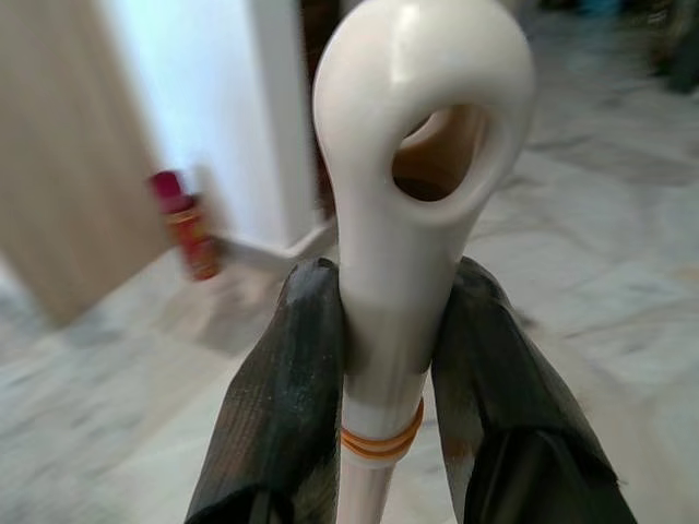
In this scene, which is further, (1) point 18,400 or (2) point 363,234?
(1) point 18,400

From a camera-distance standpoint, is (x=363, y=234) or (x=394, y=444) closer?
(x=363, y=234)

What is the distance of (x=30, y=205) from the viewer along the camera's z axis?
97.3 cm

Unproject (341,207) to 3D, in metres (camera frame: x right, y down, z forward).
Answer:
(-0.002, -0.008, 0.069)

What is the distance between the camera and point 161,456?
867 mm

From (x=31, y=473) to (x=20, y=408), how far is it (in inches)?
6.37

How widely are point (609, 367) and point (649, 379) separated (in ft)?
0.241

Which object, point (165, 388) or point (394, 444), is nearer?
point (394, 444)

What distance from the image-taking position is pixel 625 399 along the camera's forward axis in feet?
2.917

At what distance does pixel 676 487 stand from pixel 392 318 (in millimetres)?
1013

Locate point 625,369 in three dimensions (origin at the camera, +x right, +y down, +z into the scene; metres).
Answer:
(0.575, 0.227, 0.933)

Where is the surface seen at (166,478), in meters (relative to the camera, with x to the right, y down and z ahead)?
(-0.350, 0.410, 0.840)

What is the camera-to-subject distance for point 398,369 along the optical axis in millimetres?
89

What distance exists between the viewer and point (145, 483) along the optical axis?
32.94 inches

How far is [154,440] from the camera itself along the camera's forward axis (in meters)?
0.890

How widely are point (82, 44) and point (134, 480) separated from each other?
913 millimetres

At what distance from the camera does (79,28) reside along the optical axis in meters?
0.948

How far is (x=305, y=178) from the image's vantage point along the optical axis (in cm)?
110.8

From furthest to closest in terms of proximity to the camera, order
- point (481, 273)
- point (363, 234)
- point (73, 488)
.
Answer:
1. point (73, 488)
2. point (481, 273)
3. point (363, 234)

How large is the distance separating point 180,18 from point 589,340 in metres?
1.111

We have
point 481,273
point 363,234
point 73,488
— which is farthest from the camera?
point 73,488

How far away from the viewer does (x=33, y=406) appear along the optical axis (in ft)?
3.157

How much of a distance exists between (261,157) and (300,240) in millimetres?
264
